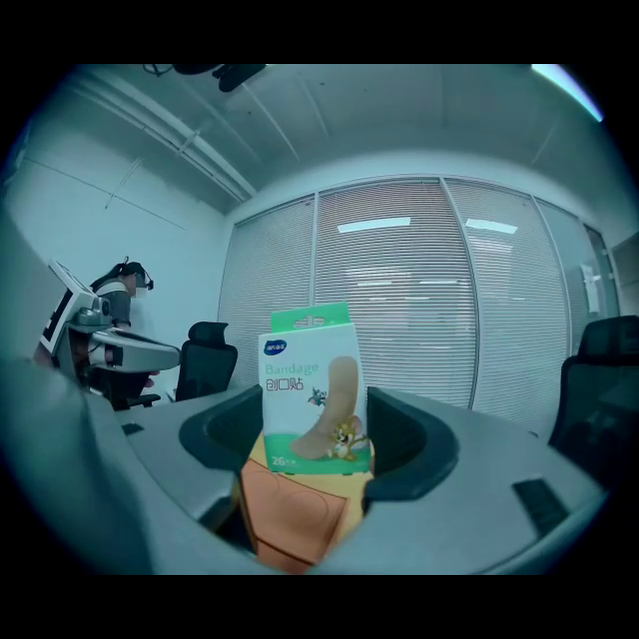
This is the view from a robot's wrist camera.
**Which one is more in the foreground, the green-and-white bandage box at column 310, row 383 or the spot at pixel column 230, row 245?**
the green-and-white bandage box at column 310, row 383

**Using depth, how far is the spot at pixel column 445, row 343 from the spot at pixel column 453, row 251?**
0.616 m

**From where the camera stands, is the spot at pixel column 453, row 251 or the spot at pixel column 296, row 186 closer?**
the spot at pixel column 453, row 251

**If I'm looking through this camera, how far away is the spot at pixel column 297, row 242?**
1.203 m

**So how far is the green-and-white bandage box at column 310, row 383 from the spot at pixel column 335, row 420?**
0.026 m

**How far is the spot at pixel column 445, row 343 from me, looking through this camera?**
0.741 m

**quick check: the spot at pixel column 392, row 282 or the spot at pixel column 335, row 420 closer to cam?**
the spot at pixel column 335, row 420

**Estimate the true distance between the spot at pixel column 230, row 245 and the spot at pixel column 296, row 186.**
1.001 m

